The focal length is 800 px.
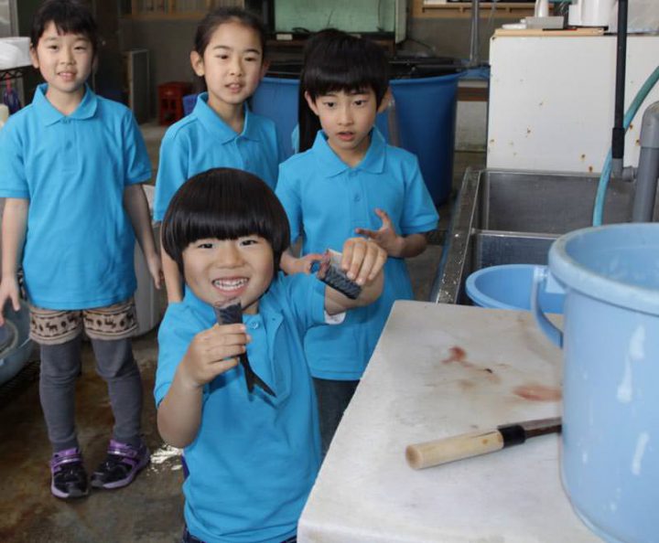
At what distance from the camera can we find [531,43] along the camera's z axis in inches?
91.0

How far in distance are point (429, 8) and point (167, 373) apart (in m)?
7.77

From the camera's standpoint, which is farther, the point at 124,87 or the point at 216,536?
the point at 124,87

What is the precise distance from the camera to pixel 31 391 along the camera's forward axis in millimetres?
2941

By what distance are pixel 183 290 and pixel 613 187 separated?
1273mm

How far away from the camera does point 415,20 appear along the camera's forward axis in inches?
327

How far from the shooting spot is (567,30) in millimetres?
2314

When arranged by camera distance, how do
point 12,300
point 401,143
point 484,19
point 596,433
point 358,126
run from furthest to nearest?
point 484,19
point 401,143
point 12,300
point 358,126
point 596,433

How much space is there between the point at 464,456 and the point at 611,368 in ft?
0.70

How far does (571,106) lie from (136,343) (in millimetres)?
1999

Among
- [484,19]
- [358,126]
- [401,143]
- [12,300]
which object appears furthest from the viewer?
[484,19]

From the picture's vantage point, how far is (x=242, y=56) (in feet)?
6.61

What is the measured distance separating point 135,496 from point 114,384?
0.33m

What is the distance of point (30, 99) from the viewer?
245 inches

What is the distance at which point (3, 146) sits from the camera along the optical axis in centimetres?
214

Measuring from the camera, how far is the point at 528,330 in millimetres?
1112

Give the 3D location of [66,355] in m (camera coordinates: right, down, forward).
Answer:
(-0.74, 0.24, 2.27)

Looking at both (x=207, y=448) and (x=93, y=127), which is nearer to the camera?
(x=207, y=448)

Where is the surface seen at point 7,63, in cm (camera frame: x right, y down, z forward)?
(-149, -96, 373)

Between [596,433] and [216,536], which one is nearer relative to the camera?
[596,433]

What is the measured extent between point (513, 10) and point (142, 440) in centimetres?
666

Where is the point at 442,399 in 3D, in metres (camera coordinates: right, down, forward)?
(0.13, 0.15, 0.92)

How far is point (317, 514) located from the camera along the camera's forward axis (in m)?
0.71
